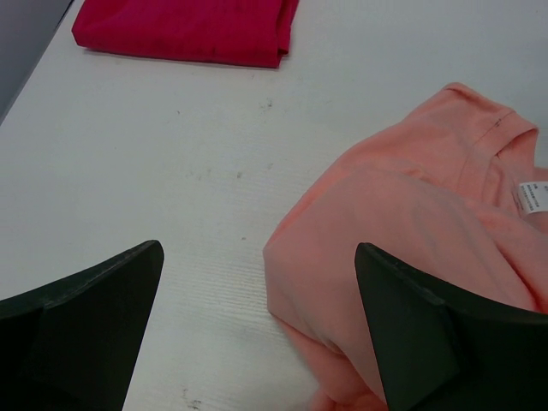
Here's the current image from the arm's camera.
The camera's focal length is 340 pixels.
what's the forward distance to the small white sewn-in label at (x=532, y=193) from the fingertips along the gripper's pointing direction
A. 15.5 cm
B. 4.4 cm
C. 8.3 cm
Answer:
C. 8.3 cm
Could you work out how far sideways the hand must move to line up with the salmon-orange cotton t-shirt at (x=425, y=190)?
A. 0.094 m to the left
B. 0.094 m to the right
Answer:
B. 0.094 m to the right
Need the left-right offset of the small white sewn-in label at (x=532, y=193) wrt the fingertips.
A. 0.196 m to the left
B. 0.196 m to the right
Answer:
B. 0.196 m to the right
